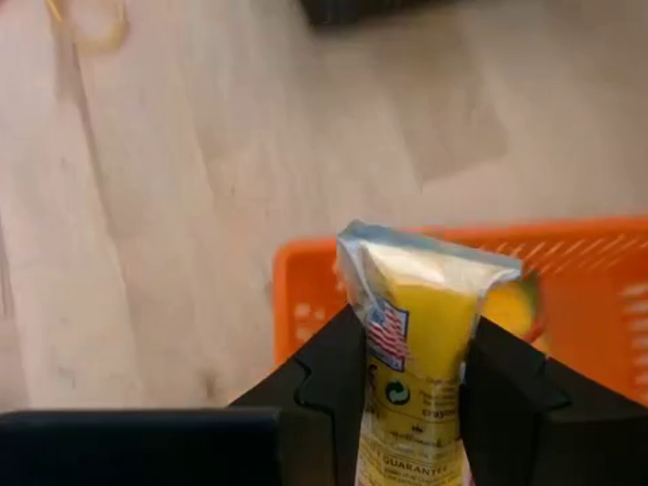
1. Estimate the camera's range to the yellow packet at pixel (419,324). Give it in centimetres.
8 centimetres
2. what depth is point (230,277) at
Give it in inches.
8 inches
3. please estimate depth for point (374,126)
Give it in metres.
0.21 metres
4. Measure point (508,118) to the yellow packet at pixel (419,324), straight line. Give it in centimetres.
16 centimetres
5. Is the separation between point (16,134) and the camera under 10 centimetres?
No
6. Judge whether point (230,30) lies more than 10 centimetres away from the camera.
Yes
